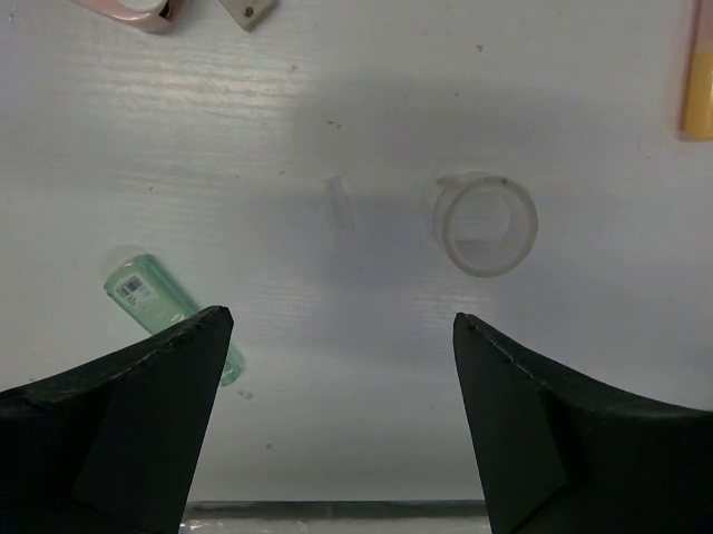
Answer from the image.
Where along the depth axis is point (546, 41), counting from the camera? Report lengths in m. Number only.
0.206
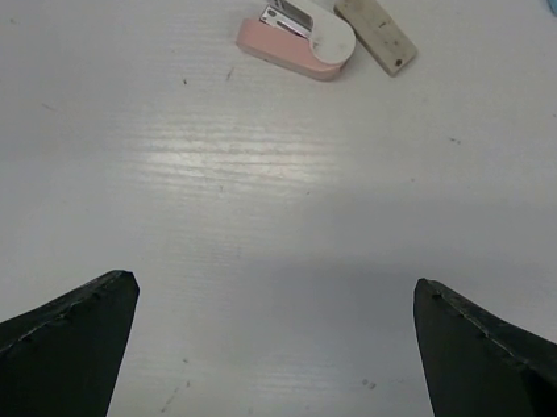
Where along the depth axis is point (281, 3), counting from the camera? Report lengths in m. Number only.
0.299
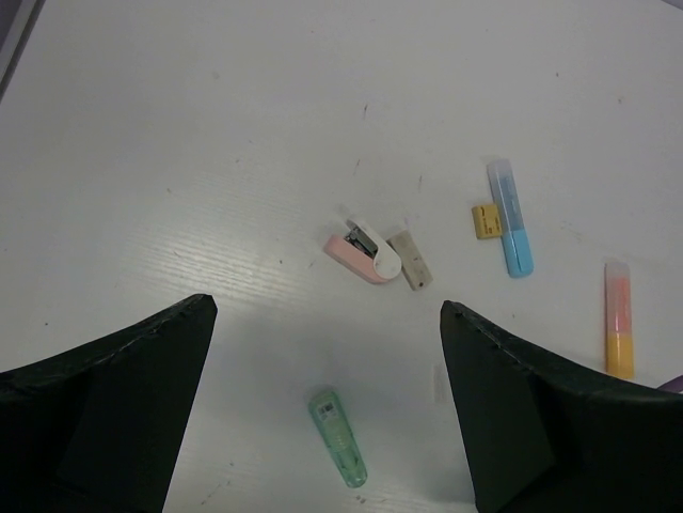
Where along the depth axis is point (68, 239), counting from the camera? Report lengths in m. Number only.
0.345
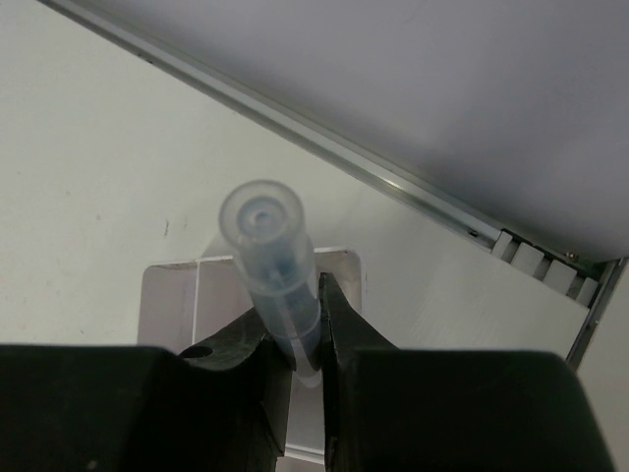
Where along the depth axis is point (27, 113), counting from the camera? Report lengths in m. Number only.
0.366
